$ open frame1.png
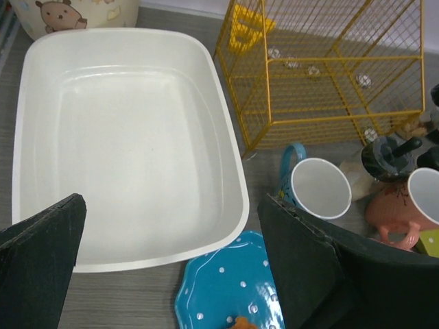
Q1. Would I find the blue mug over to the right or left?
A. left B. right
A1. B. right

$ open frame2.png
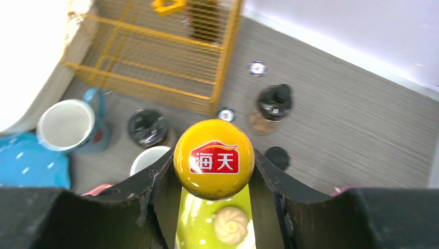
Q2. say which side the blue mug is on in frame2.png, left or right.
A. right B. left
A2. B. left

